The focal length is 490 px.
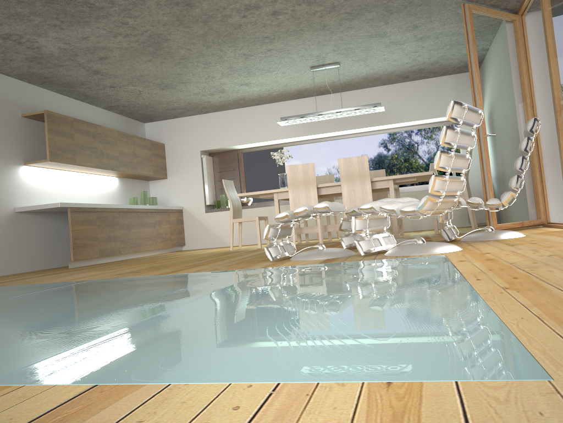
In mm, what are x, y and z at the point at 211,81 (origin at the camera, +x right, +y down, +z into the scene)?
(-1017, -1667, 7071)

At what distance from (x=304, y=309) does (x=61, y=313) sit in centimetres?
108

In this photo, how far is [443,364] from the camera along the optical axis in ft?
2.90

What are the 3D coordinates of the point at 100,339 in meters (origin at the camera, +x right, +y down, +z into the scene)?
(-0.52, 0.41, 1.41)

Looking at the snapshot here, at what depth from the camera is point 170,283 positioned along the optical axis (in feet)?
9.38

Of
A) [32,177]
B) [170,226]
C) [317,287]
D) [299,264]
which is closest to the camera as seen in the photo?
[317,287]

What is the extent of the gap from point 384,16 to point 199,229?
16.7ft

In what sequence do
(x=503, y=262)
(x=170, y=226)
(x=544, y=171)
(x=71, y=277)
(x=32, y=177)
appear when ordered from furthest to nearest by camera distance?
(x=170, y=226)
(x=32, y=177)
(x=544, y=171)
(x=71, y=277)
(x=503, y=262)

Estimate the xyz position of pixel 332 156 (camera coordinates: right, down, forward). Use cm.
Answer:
(92, -72, 875)

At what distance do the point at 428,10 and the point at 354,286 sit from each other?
4240mm

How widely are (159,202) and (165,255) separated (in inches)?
85.6

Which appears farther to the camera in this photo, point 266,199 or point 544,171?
point 266,199

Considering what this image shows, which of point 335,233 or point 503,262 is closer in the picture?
point 503,262

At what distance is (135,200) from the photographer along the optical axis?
26.0 feet

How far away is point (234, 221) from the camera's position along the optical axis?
6.89 m

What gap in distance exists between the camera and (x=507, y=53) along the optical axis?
5.39 m

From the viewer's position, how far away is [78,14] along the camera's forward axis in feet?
15.2

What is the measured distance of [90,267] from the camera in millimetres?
5767

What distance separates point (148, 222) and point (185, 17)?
3.79 metres

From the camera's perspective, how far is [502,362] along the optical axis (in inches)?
34.1

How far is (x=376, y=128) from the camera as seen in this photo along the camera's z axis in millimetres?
8287

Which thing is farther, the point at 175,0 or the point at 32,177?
the point at 32,177

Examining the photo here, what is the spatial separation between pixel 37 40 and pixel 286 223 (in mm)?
3358
